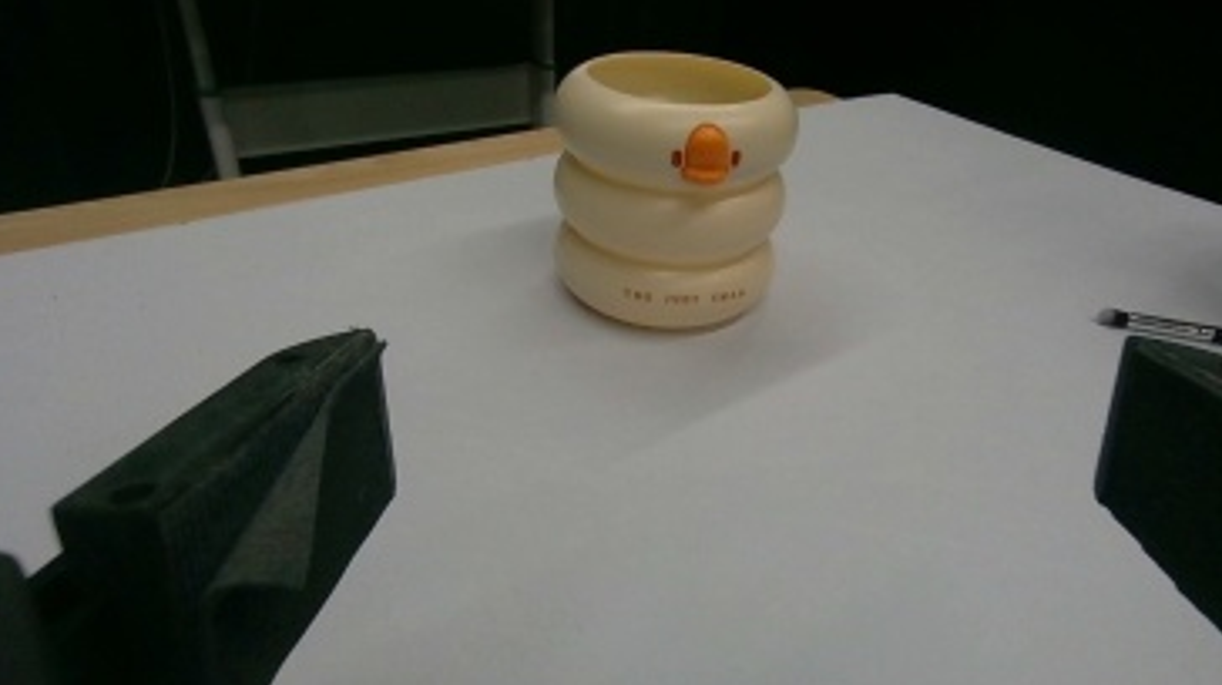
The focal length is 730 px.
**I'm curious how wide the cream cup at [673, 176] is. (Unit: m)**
Close to 0.098 metres.

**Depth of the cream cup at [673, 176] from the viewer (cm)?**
Around 27.4 centimetres.

